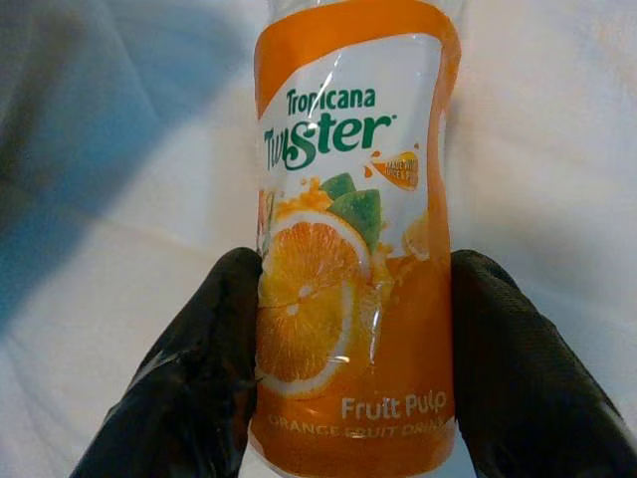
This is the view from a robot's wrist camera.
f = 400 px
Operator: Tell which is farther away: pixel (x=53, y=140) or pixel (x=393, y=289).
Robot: pixel (x=53, y=140)
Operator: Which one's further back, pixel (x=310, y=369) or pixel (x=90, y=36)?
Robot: pixel (x=90, y=36)
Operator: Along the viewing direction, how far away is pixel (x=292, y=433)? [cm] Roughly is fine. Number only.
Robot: 7
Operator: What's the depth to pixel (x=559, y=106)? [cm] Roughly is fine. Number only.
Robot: 12
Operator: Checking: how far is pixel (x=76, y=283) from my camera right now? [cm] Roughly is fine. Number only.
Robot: 15
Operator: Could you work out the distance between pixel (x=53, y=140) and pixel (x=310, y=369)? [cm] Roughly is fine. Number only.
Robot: 14
